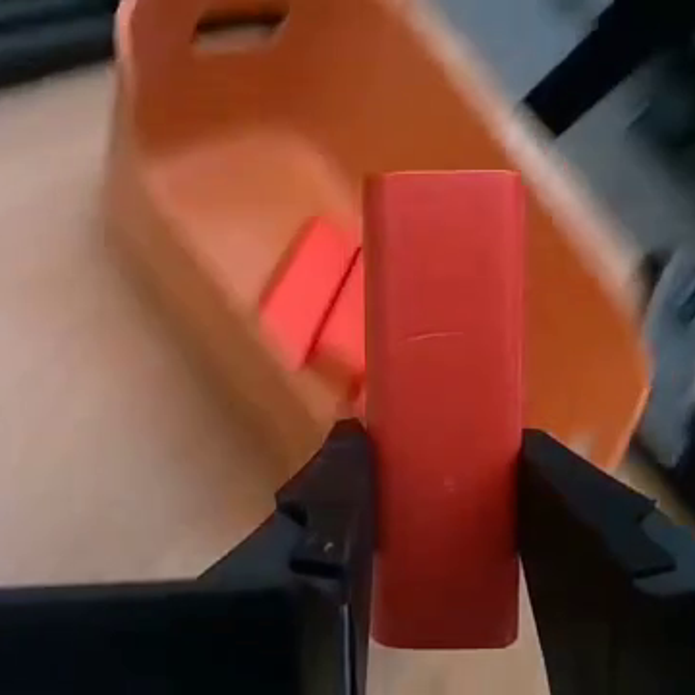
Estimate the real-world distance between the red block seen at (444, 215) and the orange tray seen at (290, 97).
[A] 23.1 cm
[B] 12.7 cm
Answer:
[A]
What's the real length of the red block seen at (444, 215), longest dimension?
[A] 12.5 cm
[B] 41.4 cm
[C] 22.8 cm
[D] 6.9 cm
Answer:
[D]
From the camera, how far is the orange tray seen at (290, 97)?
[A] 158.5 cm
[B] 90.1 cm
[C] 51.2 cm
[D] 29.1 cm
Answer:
[D]
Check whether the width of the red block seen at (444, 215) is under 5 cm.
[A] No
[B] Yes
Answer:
[B]
